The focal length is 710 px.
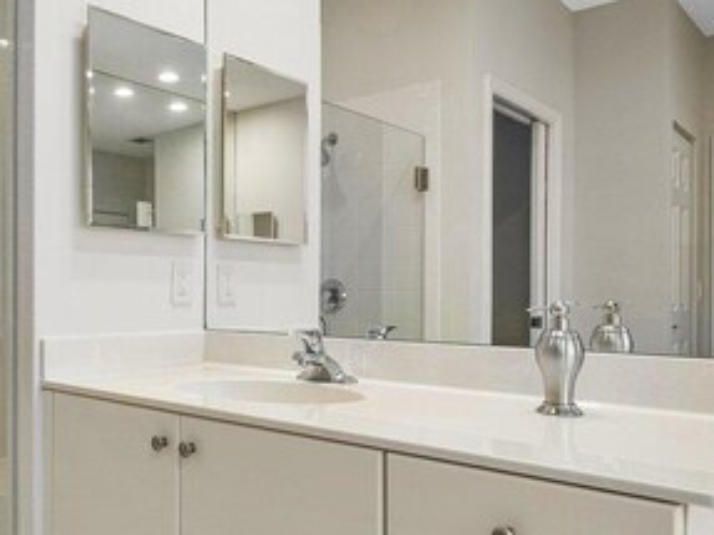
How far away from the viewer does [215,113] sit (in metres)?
1.99

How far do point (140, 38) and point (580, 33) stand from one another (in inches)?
40.7

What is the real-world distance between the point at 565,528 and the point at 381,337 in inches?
35.1

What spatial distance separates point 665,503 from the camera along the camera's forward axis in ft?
2.67

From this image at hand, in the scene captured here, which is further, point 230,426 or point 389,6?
point 389,6

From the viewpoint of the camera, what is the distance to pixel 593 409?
138 centimetres

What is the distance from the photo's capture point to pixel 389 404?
4.65ft

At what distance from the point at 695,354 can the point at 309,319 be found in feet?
2.88

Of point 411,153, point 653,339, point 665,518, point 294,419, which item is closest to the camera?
point 665,518

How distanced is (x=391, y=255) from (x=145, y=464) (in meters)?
0.76

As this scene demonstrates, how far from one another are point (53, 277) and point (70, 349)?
6.9 inches

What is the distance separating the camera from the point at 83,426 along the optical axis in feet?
4.73

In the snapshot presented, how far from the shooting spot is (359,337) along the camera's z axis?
1.77 metres

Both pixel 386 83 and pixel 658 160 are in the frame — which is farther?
pixel 386 83

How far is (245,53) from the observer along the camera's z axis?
2009 mm

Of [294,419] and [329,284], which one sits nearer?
[294,419]

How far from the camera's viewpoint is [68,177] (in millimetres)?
1624

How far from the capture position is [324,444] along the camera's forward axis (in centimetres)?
106

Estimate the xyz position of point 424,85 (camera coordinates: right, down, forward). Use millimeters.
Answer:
(137, -406, 1677)

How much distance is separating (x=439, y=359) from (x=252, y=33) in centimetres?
106

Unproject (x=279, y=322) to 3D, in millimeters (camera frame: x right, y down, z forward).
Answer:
(-220, 152, 1921)

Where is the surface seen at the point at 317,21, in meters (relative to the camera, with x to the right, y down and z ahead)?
(-0.12, -0.63, 1.88)

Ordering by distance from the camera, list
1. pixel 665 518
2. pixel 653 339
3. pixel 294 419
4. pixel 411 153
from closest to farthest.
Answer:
pixel 665 518 < pixel 294 419 < pixel 653 339 < pixel 411 153
